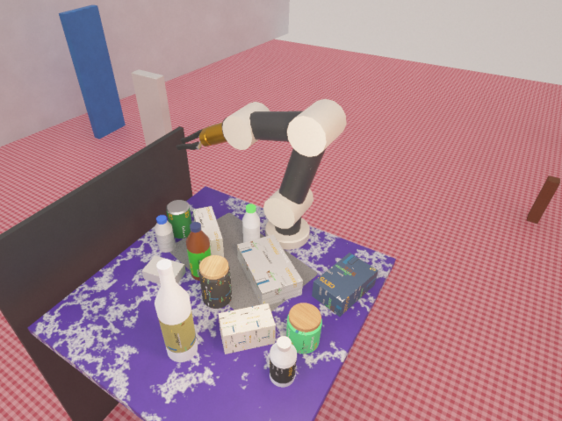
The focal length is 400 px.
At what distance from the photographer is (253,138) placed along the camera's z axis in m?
1.178

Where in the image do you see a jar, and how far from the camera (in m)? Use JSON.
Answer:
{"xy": [215, 281], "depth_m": 1.013}

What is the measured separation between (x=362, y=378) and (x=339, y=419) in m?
0.217

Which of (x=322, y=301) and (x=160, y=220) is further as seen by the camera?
(x=160, y=220)

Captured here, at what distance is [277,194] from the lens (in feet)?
3.939

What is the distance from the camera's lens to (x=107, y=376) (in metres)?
0.920

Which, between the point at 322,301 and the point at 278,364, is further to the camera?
the point at 322,301

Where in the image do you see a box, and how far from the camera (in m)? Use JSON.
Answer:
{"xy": [247, 328], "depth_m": 0.953}

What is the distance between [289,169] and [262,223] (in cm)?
30.5

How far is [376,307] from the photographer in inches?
82.89

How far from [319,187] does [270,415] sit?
2.158m

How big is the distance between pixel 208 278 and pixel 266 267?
0.188m

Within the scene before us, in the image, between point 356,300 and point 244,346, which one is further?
point 356,300

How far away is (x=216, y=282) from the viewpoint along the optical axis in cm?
101.5

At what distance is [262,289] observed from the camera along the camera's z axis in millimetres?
1067

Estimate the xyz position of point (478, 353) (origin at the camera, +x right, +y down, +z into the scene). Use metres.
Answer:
(0.896, 0.652, 1.928)

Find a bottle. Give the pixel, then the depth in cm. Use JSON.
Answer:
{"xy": [164, 234], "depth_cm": 120.2}

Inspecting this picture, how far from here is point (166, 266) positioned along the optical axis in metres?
0.797

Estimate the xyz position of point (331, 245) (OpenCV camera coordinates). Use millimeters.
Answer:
(159, 110, 1300)

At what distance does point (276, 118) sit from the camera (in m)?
1.094
